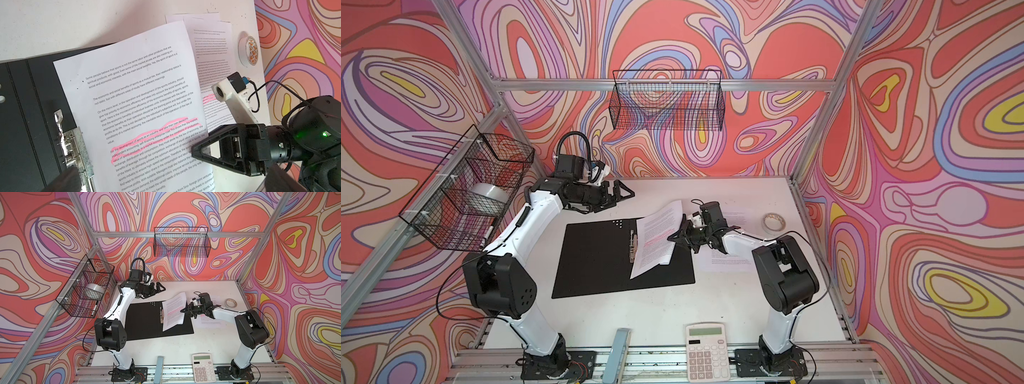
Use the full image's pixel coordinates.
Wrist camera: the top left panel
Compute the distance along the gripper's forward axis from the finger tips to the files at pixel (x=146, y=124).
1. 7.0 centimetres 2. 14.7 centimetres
2
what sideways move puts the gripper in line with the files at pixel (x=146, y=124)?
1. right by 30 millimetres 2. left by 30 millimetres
2
